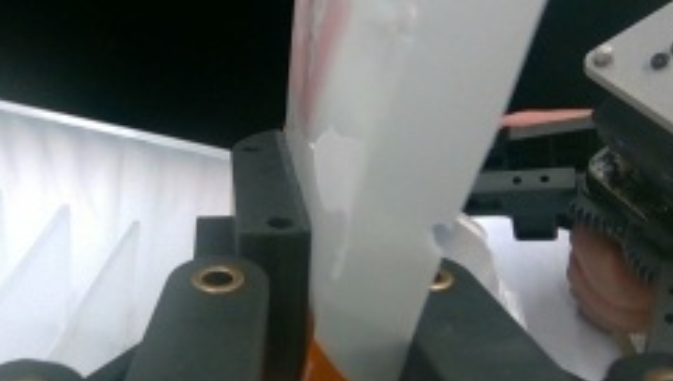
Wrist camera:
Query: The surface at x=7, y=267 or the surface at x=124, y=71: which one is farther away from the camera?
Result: The surface at x=124, y=71
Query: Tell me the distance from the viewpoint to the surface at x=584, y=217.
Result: 9.9 inches
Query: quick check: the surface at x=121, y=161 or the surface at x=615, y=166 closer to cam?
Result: The surface at x=121, y=161
